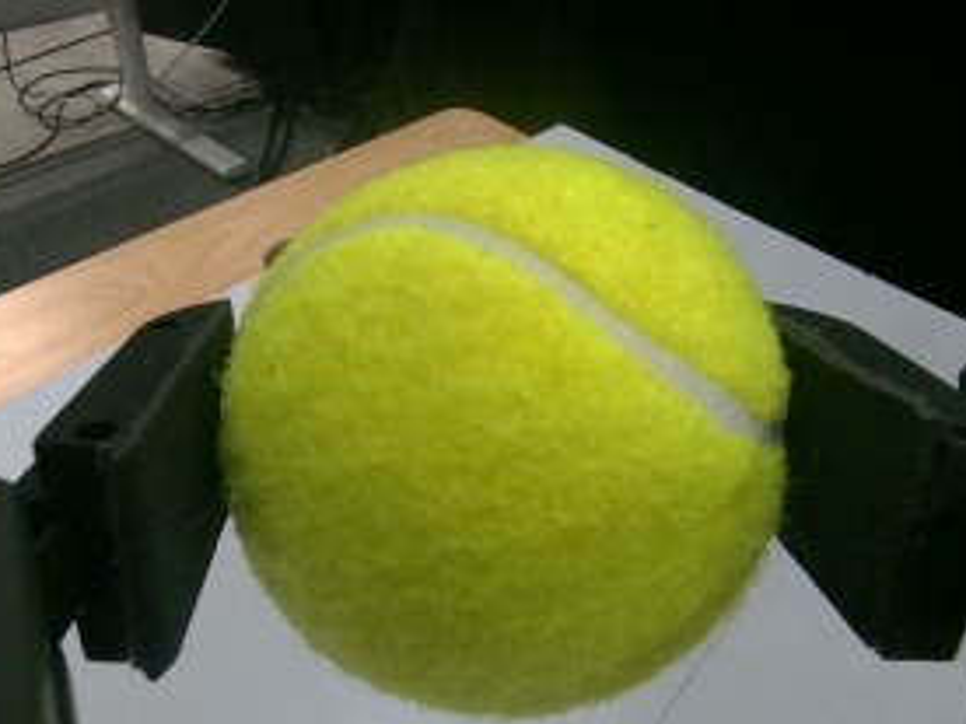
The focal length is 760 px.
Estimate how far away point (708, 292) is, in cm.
8.5
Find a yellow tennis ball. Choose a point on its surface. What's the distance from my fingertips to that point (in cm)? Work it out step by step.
Where the fingertips would meet: at (474, 386), depth ≈ 10.8 cm
Yellow tennis ball: at (505, 428), depth ≈ 7.7 cm
Forward = object depth − fingertip depth = 7.7 − 10.8 = -3.1 cm
Right of the fingertips ≈ 0.2 cm
Down from the fingertips ≈ 0.6 cm
Distance = √(forward² + right² + down²) = √((-3.1)² + 0.2² + 0.6²) = 3.2 cm
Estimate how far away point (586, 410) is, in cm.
7.7
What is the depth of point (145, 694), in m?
0.261
